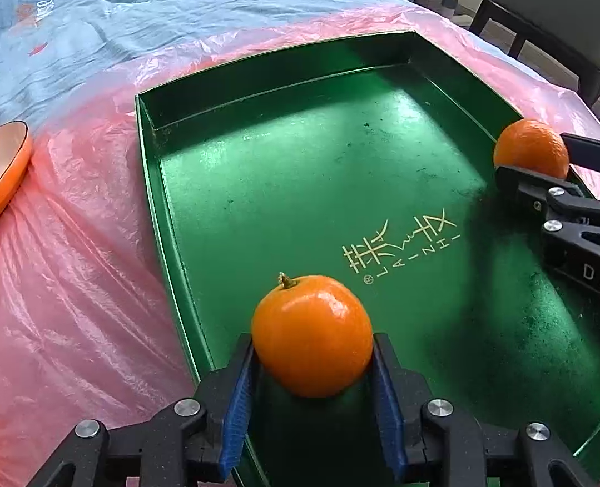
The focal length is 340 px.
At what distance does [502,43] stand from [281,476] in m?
1.89

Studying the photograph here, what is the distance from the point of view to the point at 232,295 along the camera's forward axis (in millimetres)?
152

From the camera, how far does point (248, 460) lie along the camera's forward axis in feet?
0.37

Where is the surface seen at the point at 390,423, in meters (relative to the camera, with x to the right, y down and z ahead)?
(0.023, 0.047, 0.078)

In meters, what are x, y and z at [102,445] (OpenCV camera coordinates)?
(-0.047, 0.047, 0.061)

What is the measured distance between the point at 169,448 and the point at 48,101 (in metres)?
0.37

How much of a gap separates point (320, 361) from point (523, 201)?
12.3 centimetres

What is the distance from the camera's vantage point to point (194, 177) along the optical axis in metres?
0.19

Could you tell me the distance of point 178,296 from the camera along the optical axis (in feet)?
0.42

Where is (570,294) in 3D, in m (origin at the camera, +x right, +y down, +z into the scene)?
(0.150, 0.027, 0.144)

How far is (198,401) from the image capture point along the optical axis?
8.0 cm

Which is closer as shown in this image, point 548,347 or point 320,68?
point 548,347

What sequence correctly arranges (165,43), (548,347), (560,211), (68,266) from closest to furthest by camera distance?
(560,211)
(548,347)
(68,266)
(165,43)

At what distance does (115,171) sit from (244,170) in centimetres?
8.1

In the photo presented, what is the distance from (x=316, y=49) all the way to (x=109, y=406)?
9.85 inches

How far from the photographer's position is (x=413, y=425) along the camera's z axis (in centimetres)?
7.2

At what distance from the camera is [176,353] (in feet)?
0.45

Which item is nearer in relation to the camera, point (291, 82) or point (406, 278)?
point (406, 278)

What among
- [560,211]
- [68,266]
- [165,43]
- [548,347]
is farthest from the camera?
[165,43]

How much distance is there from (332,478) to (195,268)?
0.370ft

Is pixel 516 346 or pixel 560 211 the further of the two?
pixel 516 346

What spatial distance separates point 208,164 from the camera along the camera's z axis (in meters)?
0.19

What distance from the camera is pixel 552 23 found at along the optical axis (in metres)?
0.52
